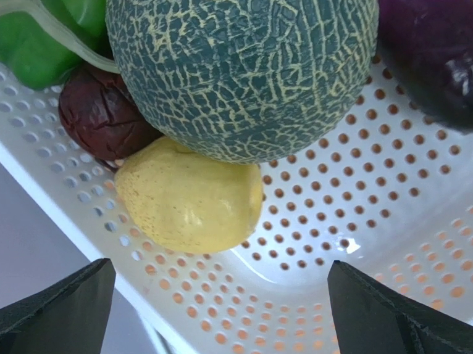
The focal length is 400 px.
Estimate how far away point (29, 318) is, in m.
0.090
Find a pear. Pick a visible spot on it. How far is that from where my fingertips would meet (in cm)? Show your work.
Where the fingertips would meet: at (221, 274), depth ≈ 14.9 cm
Pear: at (189, 196), depth ≈ 20.7 cm
Ahead = object depth - fingertip depth = 20.7 - 14.9 = 5.8 cm
Right of the fingertips ≈ -1.7 cm
Down from the fingertips ≈ -3.3 cm
Distance = √(ahead² + right² + down²) = √(5.8² + (-1.7)² + (-3.3)²) = 6.9 cm
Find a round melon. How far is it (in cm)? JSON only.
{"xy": [241, 71], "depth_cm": 14.2}
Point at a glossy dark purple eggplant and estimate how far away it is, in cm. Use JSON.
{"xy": [449, 57], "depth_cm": 18.7}
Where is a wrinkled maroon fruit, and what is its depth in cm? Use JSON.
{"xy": [101, 112], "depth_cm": 22.0}
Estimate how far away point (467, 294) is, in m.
0.188
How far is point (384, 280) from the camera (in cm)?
24.4
